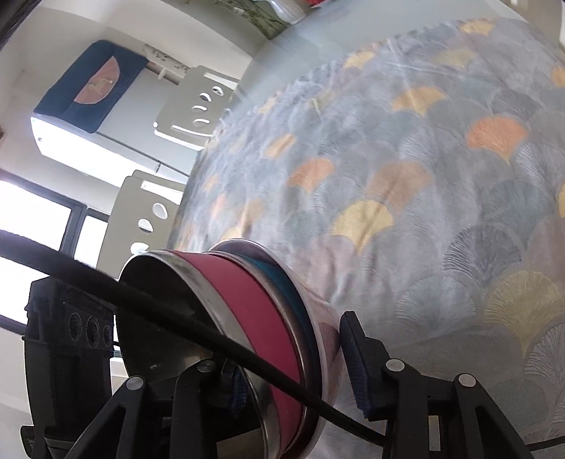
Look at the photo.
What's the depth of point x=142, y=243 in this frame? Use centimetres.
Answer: ~58.8 cm
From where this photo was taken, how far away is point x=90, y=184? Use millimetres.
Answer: ~1085 mm
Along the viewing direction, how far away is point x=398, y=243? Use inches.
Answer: ~6.5 in
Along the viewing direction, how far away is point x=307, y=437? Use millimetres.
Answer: ~83 mm
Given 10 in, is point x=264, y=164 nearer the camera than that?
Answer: no
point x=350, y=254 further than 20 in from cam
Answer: no
